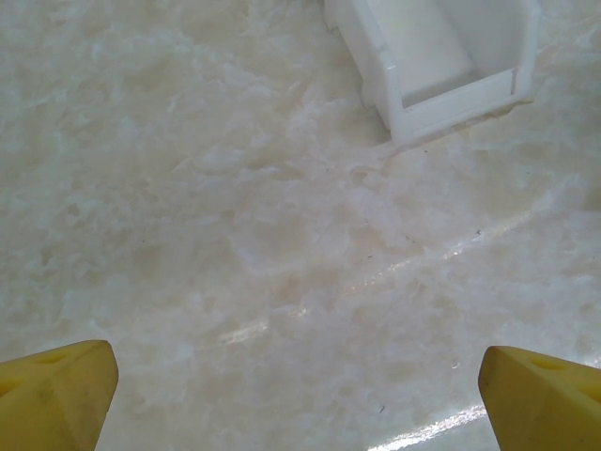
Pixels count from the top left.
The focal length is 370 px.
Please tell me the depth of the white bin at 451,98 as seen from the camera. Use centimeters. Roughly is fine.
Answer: ~29 cm
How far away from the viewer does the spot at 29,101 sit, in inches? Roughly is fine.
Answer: ~14 in
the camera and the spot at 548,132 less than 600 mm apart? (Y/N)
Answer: Y
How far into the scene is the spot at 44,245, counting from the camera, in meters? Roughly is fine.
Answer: ~0.34 m
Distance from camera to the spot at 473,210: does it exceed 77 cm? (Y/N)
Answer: N
